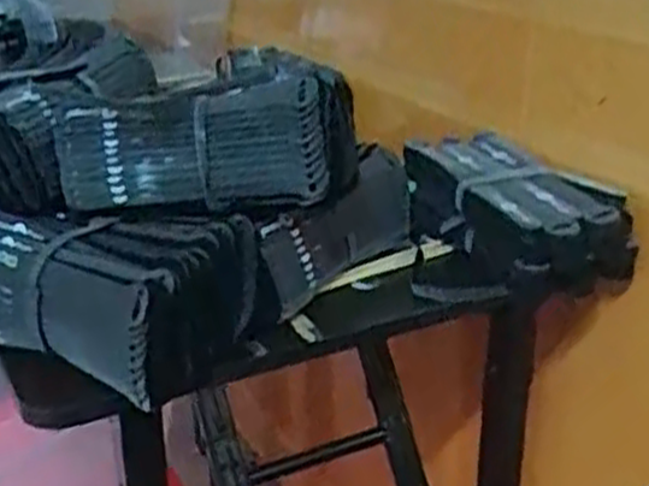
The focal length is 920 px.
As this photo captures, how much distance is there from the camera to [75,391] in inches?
24.95

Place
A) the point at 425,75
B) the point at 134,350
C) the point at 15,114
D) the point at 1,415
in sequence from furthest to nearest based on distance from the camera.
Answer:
the point at 425,75
the point at 1,415
the point at 15,114
the point at 134,350

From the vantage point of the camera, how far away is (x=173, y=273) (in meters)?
0.593

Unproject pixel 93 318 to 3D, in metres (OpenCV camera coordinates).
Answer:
(-0.152, 0.050, 0.604)

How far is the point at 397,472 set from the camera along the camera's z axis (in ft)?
2.702

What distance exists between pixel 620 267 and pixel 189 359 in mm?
367

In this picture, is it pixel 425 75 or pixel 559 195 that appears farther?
pixel 425 75

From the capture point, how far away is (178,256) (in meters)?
0.621

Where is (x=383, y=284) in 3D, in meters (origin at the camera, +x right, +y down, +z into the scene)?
(0.049, 0.034, 0.767)

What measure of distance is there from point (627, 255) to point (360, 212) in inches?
8.52

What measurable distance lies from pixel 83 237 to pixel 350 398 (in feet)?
3.315

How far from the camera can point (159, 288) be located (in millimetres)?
582

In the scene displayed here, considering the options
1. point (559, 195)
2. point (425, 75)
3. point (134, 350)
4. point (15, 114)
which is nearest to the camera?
point (134, 350)

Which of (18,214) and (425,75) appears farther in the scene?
(425,75)

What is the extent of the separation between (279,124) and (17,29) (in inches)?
43.23

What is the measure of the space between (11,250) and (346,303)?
0.868ft

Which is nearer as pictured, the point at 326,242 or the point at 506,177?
the point at 326,242

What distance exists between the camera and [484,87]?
101.3 cm

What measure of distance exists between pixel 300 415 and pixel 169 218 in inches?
38.93

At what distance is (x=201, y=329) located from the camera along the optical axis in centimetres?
61.5

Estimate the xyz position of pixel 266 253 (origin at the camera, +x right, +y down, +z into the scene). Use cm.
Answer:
(-4.2, 0.7, 67.1)

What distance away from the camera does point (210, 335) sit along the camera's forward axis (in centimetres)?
62.5

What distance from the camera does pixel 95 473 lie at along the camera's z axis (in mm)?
837
